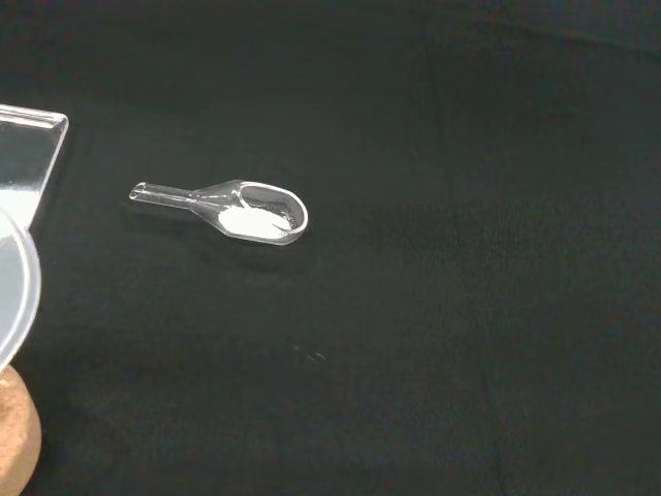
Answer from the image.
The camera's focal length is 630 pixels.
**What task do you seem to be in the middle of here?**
It looks like a task of handling or transferring a white substance with a small clear scoop.

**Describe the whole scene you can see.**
A clear scoop holding a white substance lies on a dark, mostly empty surface. At the left edge, parts of a clear rectangular item, a pale translucent round item and a tan, cork-like object are visible.

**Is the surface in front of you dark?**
Yes, it is.

**Taking depth into account, what's the distance between pixel [516, 244] and pixel [177, 343]?**
23.6 cm

**Depth of pixel [177, 343] from the viewer?**
34.2 cm

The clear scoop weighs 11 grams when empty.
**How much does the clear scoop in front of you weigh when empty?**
11 grams

**Distance of the little white powder at [251, 218] from camera < 20 cm? Return a boolean.**
false

